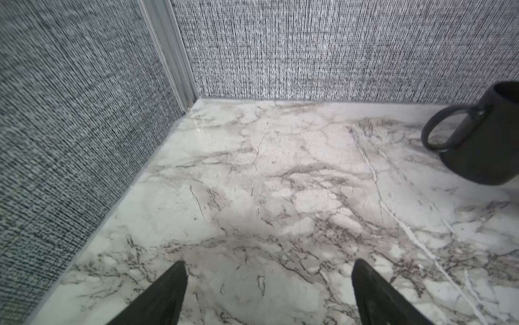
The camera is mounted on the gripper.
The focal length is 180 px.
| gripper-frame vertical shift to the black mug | Up: 3 mm. |
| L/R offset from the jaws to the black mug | Right: 265 mm. |
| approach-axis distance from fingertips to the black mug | 144 mm. |
